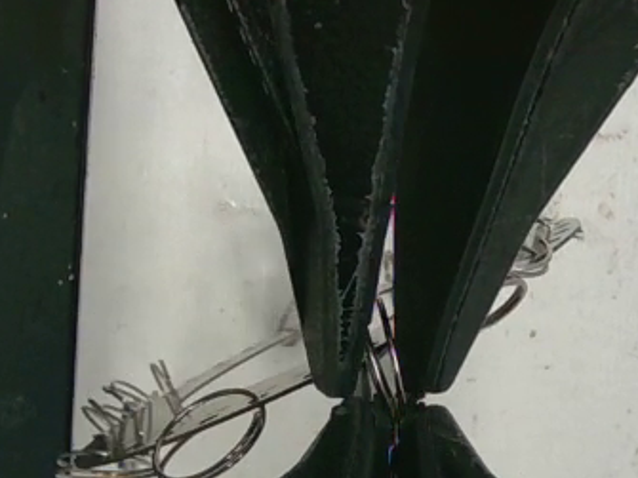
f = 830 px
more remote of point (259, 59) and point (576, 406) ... point (576, 406)
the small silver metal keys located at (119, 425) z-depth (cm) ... 37.9
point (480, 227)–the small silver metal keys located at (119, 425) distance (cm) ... 30.0
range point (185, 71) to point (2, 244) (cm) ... 10.8
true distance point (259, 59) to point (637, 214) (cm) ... 35.3
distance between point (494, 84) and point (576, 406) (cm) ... 36.2
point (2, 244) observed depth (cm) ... 36.5
